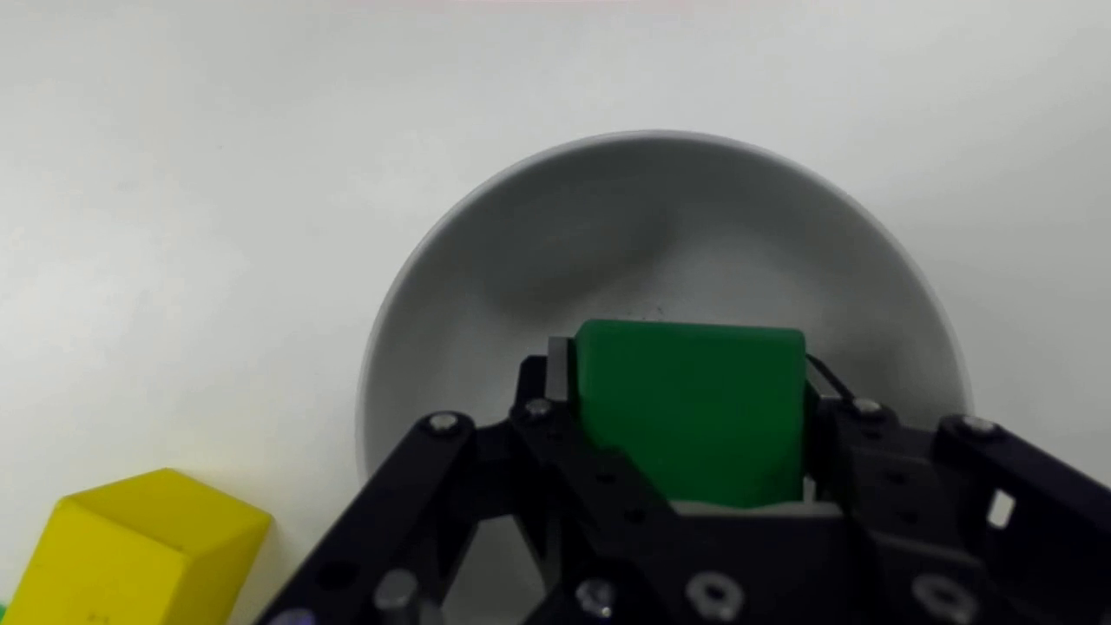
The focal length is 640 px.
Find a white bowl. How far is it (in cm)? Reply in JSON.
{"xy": [657, 224], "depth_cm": 19.6}
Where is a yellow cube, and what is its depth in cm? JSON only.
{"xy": [148, 543], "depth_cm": 19.9}
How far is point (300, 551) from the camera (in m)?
0.247
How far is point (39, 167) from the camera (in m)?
0.262
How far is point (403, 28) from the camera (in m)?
0.259
